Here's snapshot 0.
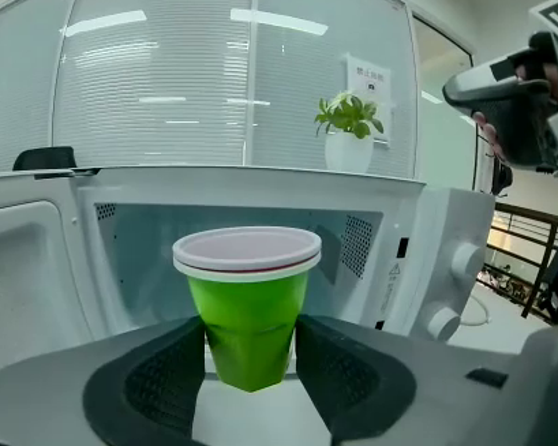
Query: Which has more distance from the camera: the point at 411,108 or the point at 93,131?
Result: the point at 411,108
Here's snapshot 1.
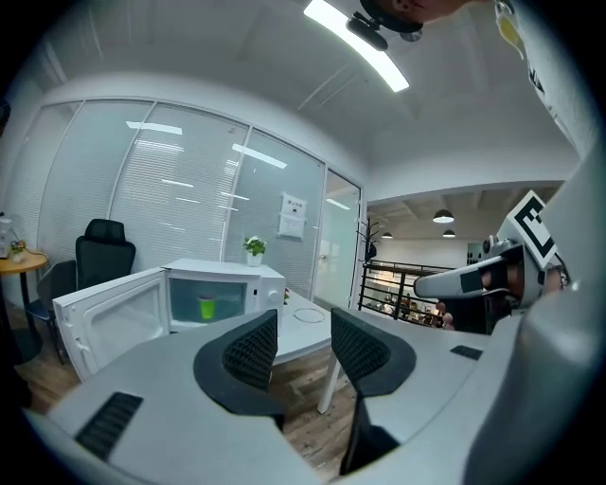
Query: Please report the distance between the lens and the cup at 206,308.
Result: about 18.5 inches
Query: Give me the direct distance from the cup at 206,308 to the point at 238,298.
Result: about 5.2 inches
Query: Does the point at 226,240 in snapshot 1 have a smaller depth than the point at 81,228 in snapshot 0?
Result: no
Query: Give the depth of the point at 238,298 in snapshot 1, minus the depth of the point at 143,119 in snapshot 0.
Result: -12.0 inches
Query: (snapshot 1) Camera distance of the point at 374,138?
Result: about 102.8 inches
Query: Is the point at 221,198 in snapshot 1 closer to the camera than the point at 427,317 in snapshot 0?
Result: no
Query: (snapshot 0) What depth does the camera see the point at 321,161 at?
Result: about 44.3 inches
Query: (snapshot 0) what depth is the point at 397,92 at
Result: about 45.1 inches
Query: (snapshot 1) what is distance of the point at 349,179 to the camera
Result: about 92.1 inches
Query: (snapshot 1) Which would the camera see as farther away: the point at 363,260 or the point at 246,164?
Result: the point at 363,260
